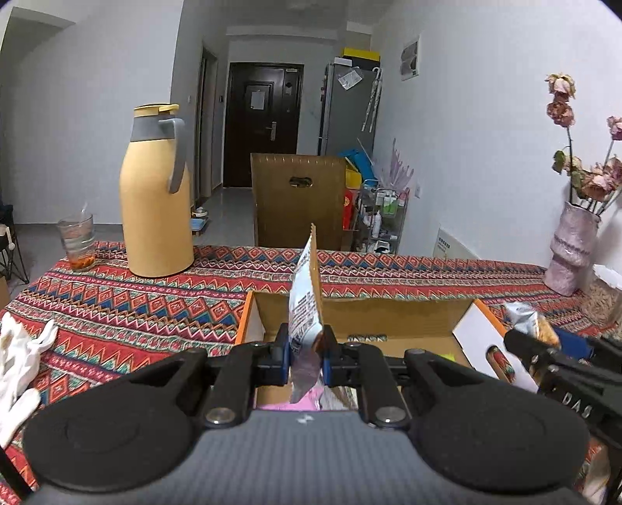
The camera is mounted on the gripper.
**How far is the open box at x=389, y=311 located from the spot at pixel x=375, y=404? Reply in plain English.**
I'd say 13 inches.

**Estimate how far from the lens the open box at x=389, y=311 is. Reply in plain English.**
Close to 15 inches.

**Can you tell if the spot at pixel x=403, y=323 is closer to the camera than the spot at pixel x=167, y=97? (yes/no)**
Yes.

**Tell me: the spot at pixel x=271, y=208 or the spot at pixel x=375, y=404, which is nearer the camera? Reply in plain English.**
The spot at pixel x=375, y=404, it seems.

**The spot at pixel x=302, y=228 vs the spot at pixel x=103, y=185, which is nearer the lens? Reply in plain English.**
The spot at pixel x=302, y=228 is the nearer one.

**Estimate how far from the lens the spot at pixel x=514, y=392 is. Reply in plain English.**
The depth is 2 inches.

